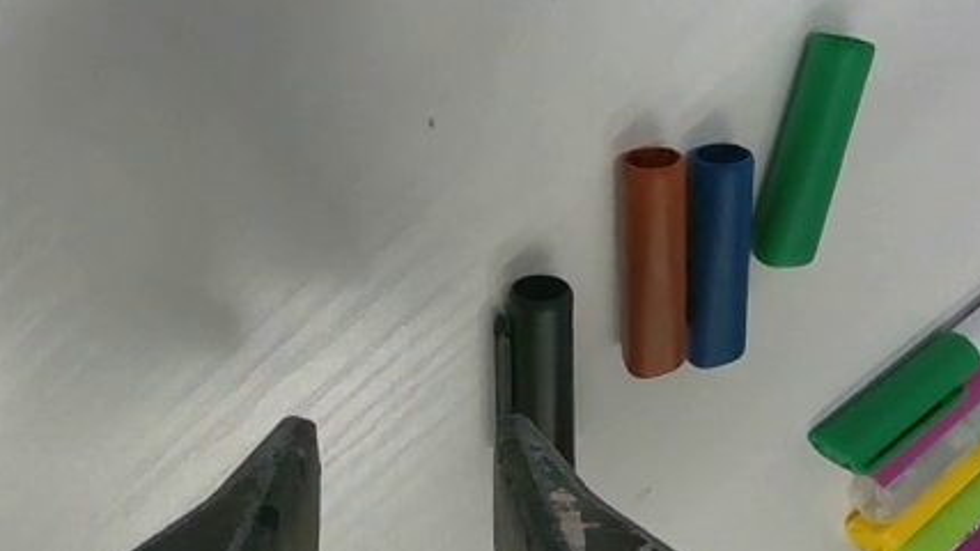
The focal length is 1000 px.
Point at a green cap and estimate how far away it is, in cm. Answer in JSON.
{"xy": [829, 79], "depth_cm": 17.2}
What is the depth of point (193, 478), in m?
0.165
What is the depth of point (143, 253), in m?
0.144
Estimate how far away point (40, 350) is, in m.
0.144
